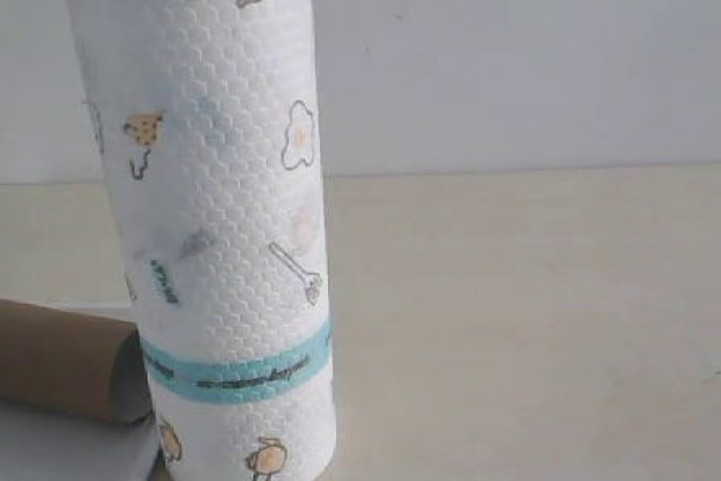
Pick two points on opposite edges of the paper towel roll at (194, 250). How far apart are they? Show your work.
True size ≈ 7.8 cm
Endpoints: (123, 255), (324, 243)
Apparent size = √((324 − 123)² + (255 − 243)²) = 201 px
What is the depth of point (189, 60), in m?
0.258
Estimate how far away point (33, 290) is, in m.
0.538
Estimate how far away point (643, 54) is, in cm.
62.9
